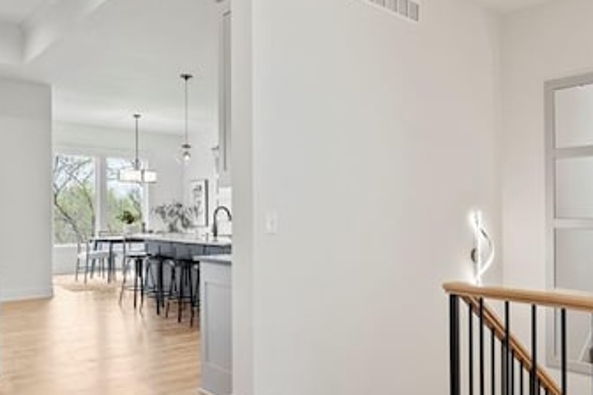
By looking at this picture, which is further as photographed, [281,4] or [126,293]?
[126,293]

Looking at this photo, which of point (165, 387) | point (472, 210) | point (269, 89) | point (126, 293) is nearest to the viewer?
point (269, 89)

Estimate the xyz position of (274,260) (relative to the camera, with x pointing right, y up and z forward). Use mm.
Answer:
(-110, -336, 2943)

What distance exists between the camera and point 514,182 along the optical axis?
15.8 feet

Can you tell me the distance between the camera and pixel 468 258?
174 inches

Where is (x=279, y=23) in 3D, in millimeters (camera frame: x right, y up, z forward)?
(-82, 940, 3033)

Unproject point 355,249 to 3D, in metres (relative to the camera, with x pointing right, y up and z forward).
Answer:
(0.38, -0.33, 3.40)

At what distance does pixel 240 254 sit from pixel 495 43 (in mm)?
3287

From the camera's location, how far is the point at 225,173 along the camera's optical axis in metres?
3.27

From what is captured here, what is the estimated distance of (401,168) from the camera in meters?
3.77

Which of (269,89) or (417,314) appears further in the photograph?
(417,314)

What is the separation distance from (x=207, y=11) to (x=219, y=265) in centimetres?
255

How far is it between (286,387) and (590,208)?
300 cm

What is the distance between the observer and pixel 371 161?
11.6 feet

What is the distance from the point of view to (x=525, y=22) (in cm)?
479

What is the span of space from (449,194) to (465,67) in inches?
42.9

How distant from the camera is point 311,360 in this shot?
10.2 feet

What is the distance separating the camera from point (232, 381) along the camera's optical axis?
3187mm

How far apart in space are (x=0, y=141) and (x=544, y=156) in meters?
6.36

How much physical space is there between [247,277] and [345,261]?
70cm

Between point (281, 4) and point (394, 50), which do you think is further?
point (394, 50)

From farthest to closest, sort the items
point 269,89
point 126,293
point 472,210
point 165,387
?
point 126,293
point 472,210
point 165,387
point 269,89

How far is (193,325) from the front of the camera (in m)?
5.67
